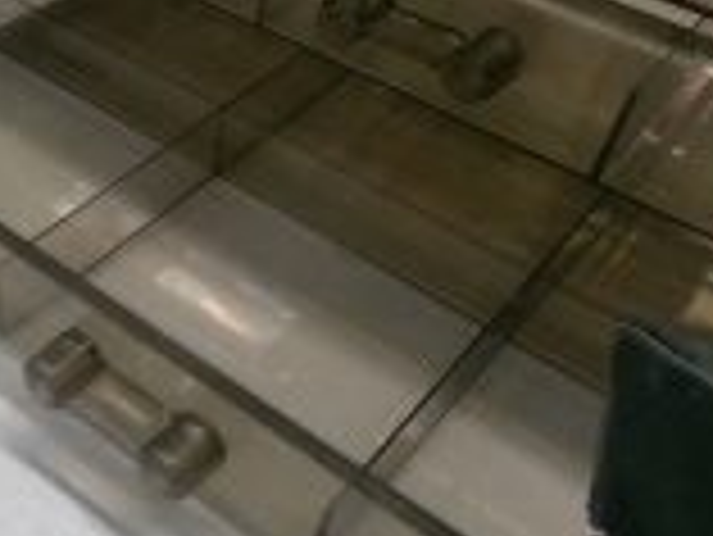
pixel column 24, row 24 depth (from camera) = 24.6 cm
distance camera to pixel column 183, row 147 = 22.4 cm
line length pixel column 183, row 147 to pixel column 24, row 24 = 6.2 cm
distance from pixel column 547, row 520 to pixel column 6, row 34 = 17.4 cm
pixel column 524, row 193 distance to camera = 23.9 cm
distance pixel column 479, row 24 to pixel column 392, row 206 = 6.0 cm
